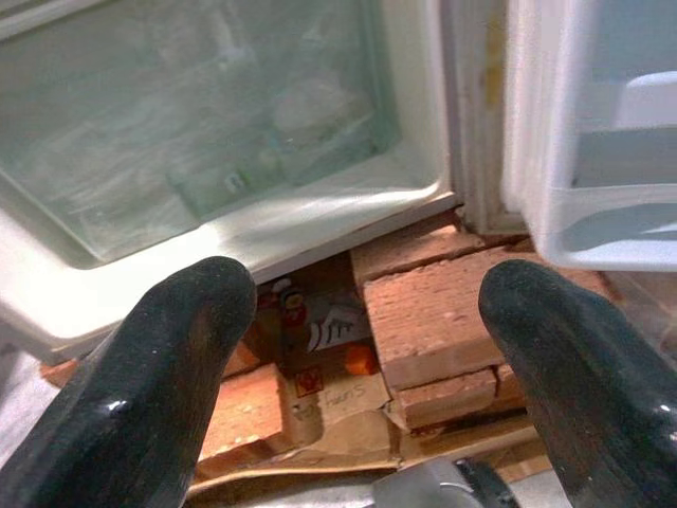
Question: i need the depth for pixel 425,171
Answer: About 429 millimeters.

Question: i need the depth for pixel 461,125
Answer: About 336 millimeters.

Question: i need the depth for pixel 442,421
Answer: About 457 millimeters.

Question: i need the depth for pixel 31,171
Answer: About 386 millimeters.

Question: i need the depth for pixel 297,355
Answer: About 615 millimeters.

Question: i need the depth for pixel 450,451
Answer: About 448 millimeters.

